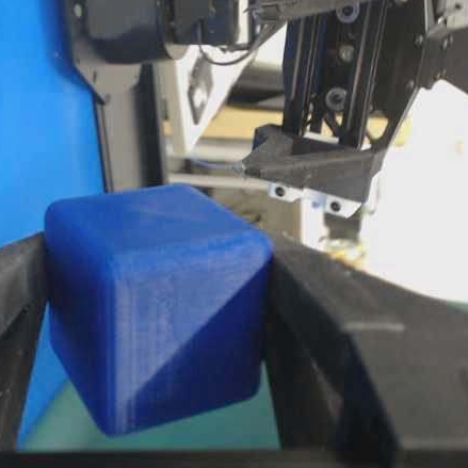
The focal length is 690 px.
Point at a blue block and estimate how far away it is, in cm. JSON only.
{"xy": [158, 273], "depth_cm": 12.5}
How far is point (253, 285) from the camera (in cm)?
13.4
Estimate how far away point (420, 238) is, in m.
3.148
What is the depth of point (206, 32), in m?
0.662
